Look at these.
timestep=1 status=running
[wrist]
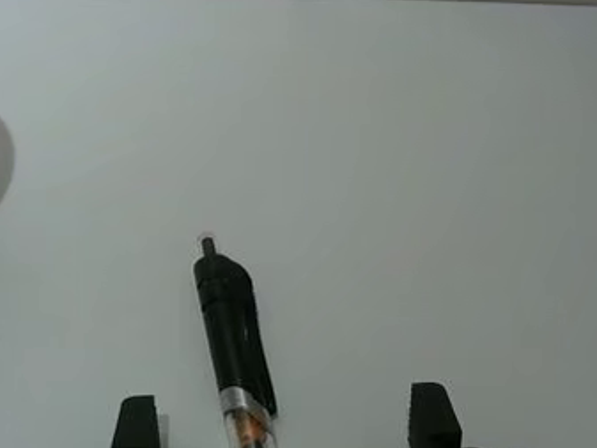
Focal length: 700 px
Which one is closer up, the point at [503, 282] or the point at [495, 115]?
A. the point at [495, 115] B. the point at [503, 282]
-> B
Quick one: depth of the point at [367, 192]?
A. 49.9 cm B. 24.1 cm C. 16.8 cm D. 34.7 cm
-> B
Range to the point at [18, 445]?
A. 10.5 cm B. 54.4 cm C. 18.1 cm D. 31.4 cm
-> C
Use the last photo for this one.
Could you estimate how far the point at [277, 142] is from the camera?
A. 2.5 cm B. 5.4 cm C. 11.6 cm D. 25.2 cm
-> D
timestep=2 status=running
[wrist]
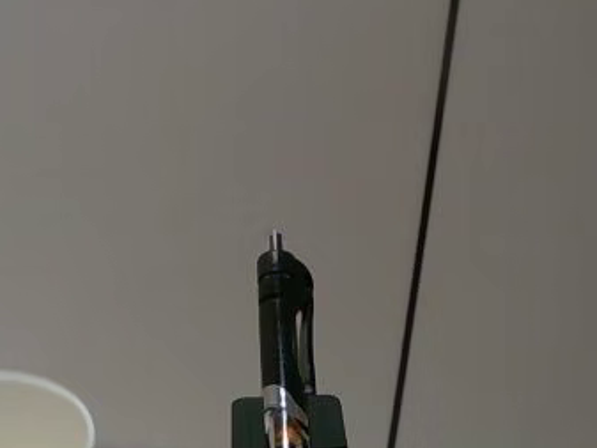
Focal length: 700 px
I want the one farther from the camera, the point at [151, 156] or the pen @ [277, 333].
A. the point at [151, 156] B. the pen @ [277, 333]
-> A
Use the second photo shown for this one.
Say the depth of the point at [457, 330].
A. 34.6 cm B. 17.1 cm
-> A
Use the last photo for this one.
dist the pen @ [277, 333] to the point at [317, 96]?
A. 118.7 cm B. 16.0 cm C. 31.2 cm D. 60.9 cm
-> B
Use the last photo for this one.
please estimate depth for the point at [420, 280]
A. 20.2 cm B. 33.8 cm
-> B
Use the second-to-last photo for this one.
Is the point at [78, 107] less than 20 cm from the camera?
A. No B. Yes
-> A
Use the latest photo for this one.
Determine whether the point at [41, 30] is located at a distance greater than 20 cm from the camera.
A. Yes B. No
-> A
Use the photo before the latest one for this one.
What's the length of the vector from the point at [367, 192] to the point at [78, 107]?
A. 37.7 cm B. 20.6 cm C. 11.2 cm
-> C
